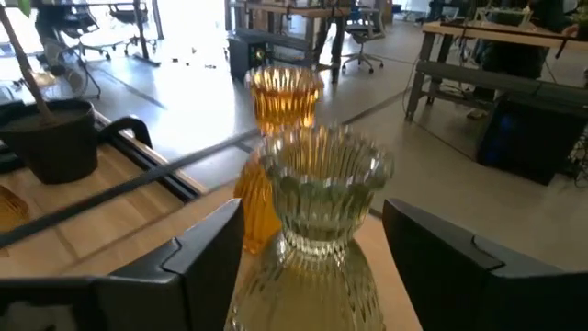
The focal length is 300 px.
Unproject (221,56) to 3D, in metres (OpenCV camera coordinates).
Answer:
(-1.018, -1.538, 4.285)

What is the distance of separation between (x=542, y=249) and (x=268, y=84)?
6.439 feet

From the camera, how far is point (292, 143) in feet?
0.30

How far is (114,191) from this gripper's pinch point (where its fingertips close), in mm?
115

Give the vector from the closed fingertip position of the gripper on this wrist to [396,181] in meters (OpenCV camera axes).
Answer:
(0.686, 0.103, 1.890)

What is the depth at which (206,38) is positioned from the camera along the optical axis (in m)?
4.84

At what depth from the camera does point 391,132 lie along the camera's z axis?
2.61 metres

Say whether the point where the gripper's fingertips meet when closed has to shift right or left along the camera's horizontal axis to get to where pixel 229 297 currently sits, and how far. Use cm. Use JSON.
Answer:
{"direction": "left", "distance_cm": 2.9}

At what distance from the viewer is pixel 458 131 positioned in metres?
2.67

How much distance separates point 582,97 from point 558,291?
8.323ft

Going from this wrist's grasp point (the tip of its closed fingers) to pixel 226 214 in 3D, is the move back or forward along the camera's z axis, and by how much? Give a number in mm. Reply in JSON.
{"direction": "back", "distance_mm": 20}

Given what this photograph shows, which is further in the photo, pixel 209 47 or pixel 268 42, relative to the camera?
pixel 209 47

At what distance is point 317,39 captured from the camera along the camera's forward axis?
131.23 inches

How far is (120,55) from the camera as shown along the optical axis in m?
4.53

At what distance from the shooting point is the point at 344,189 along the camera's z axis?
7.5cm

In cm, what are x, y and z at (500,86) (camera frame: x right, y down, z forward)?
(150.7, -55.5, 214.1)

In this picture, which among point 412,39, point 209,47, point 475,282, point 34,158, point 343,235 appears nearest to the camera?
point 475,282

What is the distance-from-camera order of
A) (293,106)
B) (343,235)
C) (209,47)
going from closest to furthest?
1. (343,235)
2. (293,106)
3. (209,47)

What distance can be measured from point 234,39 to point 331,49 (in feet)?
4.05

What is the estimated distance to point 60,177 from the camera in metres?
0.44

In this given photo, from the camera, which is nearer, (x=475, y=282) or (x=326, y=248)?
(x=475, y=282)

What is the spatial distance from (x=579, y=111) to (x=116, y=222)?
241.5 cm

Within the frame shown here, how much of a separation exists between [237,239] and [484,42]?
10.316 ft

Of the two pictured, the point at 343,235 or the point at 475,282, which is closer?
the point at 475,282

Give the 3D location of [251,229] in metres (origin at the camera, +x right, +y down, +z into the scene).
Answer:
(-0.024, 0.038, 0.171)

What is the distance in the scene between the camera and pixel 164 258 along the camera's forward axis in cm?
6.4

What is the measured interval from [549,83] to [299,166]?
8.715 feet
